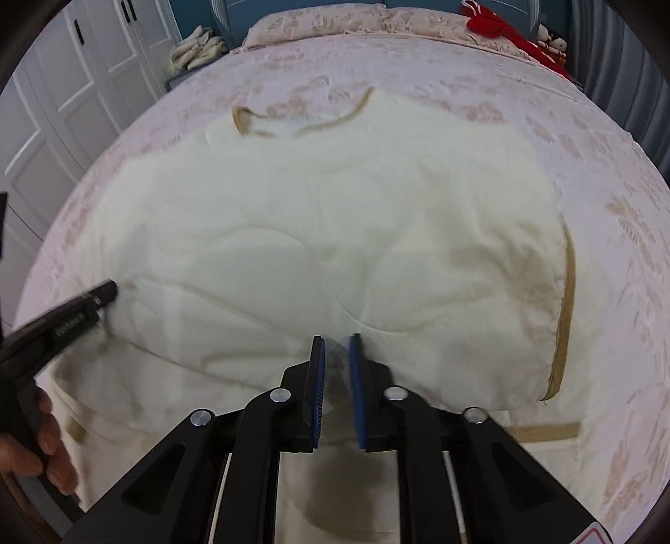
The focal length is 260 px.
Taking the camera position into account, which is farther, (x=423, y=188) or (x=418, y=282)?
(x=423, y=188)

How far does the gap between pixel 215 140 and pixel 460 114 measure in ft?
1.062

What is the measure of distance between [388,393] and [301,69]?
64.5 cm

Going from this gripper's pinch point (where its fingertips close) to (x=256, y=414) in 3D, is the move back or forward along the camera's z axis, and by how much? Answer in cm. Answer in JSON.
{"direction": "back", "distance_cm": 6.0}

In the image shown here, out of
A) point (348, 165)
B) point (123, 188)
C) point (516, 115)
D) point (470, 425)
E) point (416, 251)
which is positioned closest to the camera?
point (470, 425)

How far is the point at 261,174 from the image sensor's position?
0.209 metres

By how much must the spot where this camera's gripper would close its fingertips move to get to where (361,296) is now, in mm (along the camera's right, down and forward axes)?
(13, -28, 13)

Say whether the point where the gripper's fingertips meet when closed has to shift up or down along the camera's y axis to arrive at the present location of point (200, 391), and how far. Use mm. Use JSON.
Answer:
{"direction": "down", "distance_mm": 29}

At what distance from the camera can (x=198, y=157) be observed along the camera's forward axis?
24.0 centimetres

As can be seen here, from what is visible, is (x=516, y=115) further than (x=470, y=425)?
Yes

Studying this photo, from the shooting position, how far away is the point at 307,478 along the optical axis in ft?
0.321

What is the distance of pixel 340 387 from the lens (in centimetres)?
12.1

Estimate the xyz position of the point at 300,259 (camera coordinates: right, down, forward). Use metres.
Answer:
(-0.022, -0.013, 0.158)

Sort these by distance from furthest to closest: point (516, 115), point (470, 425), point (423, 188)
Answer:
point (516, 115), point (423, 188), point (470, 425)

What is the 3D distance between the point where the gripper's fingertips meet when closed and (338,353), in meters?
0.001

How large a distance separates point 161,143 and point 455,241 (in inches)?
19.96

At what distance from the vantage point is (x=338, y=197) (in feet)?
0.593

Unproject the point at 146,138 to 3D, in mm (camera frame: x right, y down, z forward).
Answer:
(-415, -311, 390)

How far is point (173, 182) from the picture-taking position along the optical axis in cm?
22.5

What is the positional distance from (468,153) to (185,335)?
0.263 meters

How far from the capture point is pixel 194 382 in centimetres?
13.1

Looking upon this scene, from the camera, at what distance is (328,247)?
0.524 feet

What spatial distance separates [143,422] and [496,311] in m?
0.227

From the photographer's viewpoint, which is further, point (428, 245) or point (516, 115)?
point (516, 115)

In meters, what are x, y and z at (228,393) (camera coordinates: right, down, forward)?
(-0.060, 0.063, 0.126)

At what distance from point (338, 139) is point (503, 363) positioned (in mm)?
225

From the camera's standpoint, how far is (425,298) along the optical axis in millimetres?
136
